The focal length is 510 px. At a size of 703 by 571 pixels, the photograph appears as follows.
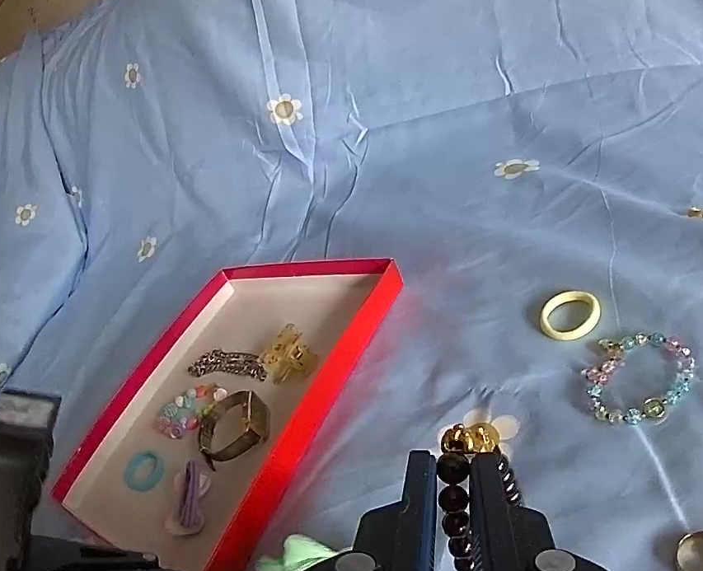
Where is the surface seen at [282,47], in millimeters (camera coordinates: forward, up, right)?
(635, 323, -105)

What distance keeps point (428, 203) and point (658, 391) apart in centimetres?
30.7

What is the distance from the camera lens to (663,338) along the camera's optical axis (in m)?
0.24

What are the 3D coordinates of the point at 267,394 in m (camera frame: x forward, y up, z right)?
(0.371, -0.080, -0.064)

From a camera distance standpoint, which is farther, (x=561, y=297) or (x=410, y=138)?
(x=410, y=138)

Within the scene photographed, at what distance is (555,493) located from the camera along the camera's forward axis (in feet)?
0.68

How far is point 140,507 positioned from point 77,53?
34.95 inches

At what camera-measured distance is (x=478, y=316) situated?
1.103 feet

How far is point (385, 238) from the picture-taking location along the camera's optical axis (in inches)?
18.28

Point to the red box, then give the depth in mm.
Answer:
(304,429), 305 mm

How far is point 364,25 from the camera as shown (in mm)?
597

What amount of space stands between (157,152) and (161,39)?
0.608ft

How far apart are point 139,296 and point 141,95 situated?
0.34m

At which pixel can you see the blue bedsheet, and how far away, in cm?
(600,100), 45.4 cm

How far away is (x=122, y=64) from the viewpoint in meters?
0.75

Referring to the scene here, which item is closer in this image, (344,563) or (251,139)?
(344,563)

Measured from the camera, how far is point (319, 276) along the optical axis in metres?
0.45

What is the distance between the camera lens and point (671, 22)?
41.0cm
